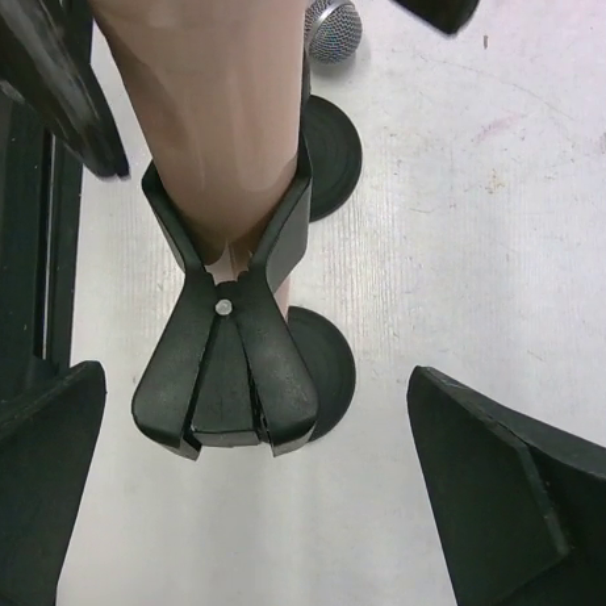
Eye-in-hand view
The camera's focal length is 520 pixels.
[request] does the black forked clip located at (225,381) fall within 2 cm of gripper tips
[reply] no
